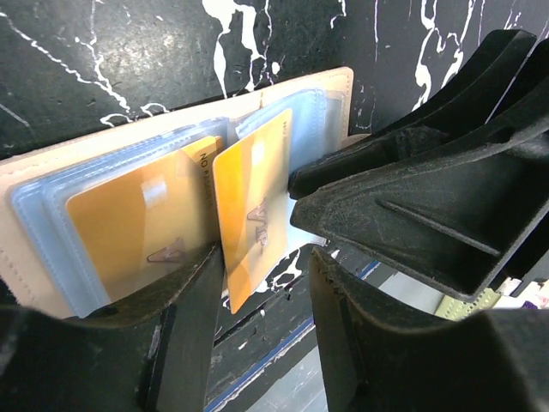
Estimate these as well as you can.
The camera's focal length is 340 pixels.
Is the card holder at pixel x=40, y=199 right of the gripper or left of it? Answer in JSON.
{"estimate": "left"}
